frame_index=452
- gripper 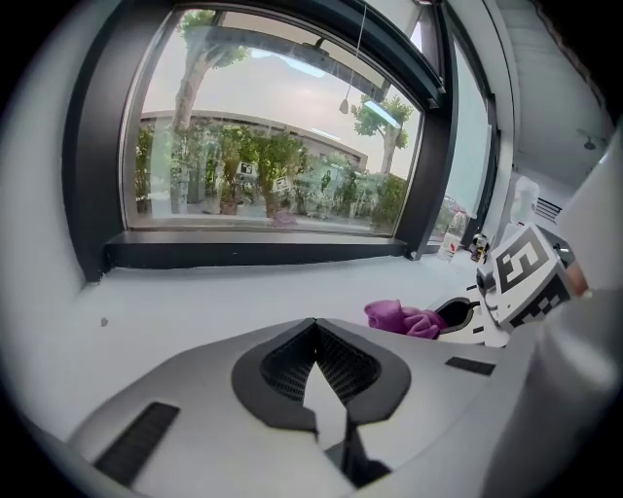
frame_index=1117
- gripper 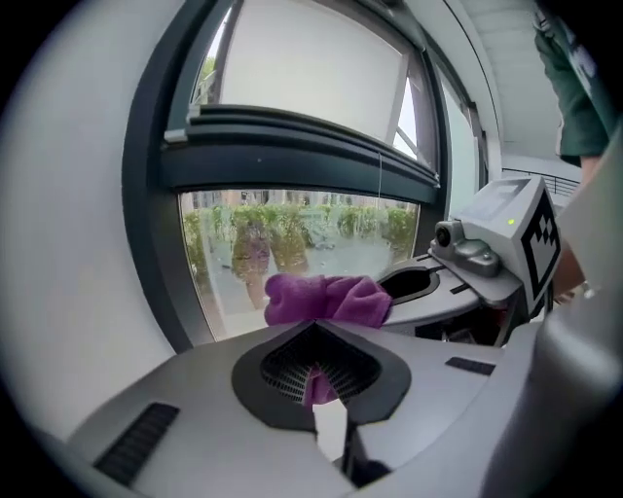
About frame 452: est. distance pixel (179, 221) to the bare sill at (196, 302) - 213 mm.
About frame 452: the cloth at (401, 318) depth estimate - 158 mm.
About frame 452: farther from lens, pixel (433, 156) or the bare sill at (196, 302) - Pixel (433, 156).
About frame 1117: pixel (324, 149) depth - 267 mm.
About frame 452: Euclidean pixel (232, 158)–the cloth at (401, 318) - 423 mm.
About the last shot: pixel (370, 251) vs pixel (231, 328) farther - Pixel (370, 251).
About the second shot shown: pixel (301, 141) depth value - 240 mm.
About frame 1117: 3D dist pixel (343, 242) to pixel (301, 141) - 312 mm.
